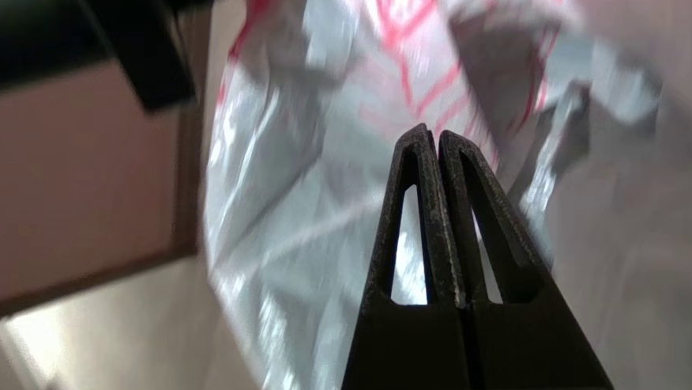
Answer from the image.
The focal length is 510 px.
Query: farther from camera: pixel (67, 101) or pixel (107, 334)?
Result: pixel (107, 334)
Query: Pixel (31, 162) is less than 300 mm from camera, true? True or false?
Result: False.
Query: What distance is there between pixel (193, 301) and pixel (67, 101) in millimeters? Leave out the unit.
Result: 334
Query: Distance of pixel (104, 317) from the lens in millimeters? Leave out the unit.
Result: 943
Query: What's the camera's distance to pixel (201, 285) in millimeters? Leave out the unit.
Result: 755
